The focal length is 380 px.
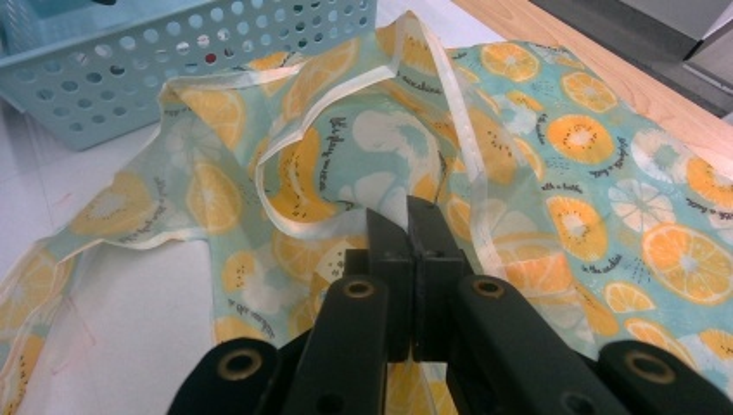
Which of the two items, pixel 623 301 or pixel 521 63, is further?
pixel 521 63

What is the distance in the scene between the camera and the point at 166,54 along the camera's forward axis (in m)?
0.256

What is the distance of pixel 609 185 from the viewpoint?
25.5 centimetres

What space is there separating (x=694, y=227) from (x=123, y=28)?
38.0 cm

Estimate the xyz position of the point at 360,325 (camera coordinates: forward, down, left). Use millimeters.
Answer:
(61, 19, 1)

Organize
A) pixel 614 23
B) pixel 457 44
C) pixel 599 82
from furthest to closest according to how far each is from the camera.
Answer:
pixel 614 23, pixel 457 44, pixel 599 82

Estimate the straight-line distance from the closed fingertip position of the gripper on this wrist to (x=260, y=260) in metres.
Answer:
0.135

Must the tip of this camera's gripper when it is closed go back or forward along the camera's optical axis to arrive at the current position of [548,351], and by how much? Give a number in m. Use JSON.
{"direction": "back", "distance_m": 0.058}

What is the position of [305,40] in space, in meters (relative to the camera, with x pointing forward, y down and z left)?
(0.310, -0.138, 0.050)

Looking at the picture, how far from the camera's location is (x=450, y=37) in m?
0.354

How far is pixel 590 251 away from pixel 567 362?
0.684 ft

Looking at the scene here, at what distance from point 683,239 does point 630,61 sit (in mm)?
1425

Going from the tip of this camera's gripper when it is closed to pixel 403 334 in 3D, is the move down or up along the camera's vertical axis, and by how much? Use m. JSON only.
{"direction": "down", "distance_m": 0.020}

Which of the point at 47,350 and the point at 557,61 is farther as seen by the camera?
the point at 557,61

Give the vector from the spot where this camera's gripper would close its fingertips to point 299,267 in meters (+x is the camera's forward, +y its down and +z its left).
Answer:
(0.107, 0.029, 0.047)

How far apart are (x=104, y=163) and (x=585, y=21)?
1.707 m

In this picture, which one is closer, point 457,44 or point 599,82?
point 599,82

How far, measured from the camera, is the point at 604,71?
14.08 inches

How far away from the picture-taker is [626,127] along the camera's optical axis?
280mm

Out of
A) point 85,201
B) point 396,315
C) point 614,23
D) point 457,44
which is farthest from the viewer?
point 614,23

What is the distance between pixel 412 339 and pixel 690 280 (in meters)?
0.231

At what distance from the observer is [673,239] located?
23.5cm

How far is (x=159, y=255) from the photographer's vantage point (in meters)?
0.235

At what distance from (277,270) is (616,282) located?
200 mm

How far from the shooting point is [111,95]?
0.845 feet

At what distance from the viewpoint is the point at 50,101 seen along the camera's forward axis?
0.239 meters

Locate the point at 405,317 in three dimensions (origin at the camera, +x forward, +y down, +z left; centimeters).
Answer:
(8.0, 2.4, -0.8)
